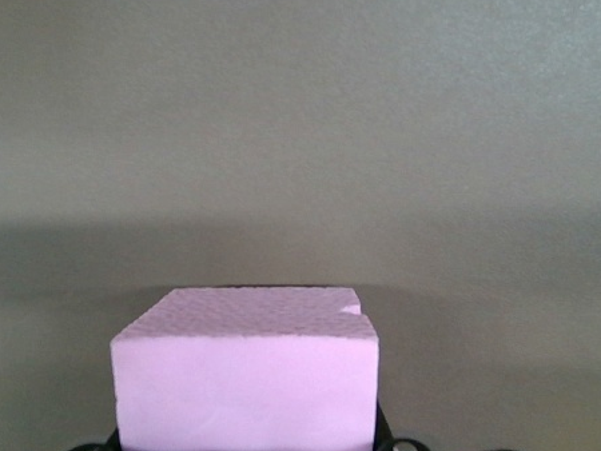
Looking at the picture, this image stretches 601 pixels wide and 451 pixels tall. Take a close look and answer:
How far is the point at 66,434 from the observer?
0.209 m

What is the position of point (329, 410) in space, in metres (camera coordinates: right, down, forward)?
(0.006, 0.040, 0.112)

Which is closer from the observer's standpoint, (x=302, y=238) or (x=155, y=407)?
(x=155, y=407)

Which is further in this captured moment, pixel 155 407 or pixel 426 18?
pixel 426 18

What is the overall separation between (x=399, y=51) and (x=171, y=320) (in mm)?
118

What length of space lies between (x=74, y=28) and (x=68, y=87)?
0.021 m

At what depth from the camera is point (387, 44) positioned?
0.579 feet

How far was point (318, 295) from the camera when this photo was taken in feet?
0.545

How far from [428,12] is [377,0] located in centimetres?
1.8

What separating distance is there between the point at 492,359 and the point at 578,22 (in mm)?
123

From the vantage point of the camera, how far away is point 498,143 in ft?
0.591

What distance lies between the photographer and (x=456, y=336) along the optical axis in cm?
19.3

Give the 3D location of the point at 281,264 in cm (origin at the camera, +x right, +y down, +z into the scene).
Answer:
(-0.7, 1.4, 19.1)

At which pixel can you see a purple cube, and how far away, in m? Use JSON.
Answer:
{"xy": [243, 376], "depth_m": 0.110}

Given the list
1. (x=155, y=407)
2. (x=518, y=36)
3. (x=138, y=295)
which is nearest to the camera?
(x=155, y=407)

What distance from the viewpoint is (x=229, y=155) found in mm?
185

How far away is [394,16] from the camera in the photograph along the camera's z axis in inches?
6.89

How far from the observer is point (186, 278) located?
194mm
